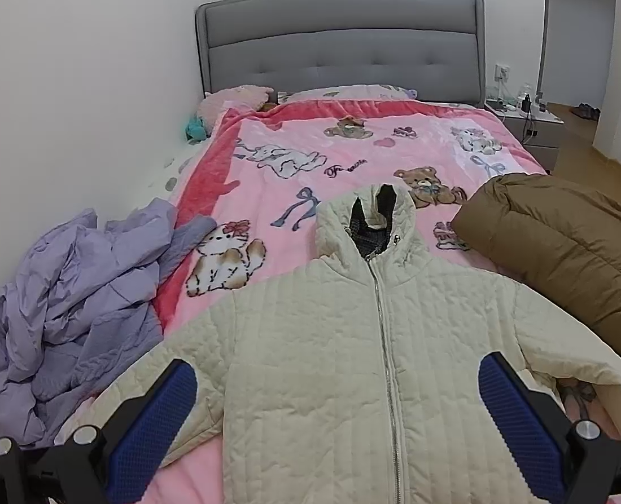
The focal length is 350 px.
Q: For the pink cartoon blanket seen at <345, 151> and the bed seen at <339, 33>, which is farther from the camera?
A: The bed.
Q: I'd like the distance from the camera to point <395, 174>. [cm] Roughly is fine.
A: 101 cm.
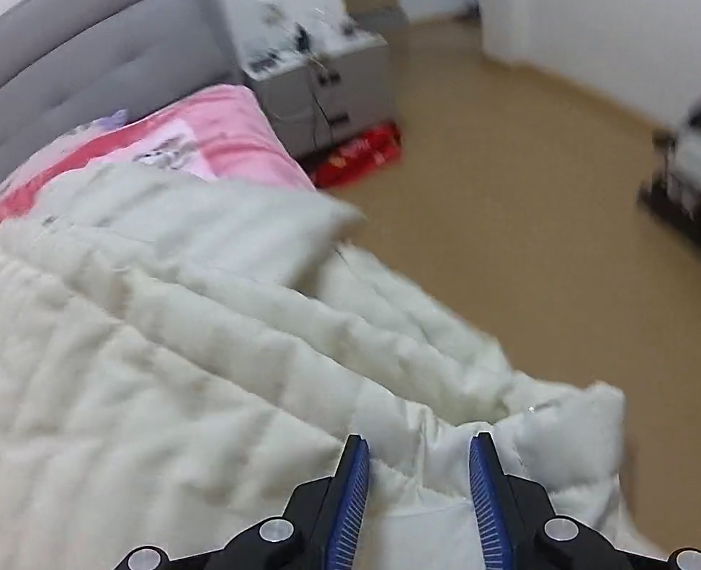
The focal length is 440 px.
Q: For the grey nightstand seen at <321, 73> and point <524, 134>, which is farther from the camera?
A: Point <524, 134>.
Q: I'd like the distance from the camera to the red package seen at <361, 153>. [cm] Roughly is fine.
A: 164 cm.
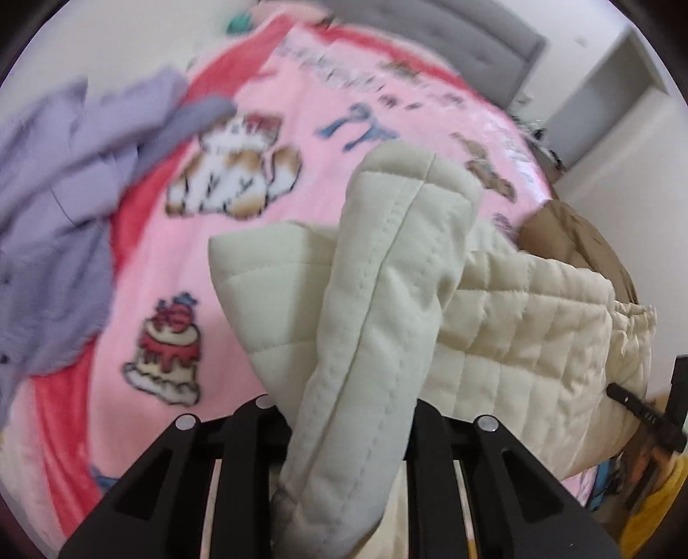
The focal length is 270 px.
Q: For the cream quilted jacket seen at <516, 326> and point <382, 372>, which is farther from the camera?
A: The cream quilted jacket seen at <516, 326>.
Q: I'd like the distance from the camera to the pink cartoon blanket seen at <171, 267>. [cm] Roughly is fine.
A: 27 cm.
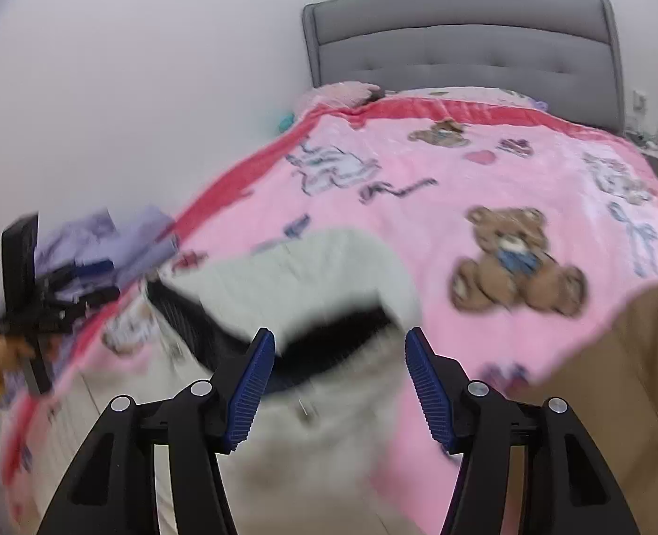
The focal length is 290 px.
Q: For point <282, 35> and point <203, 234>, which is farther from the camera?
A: Point <282, 35>.
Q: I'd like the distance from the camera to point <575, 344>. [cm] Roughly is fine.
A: 21 cm.
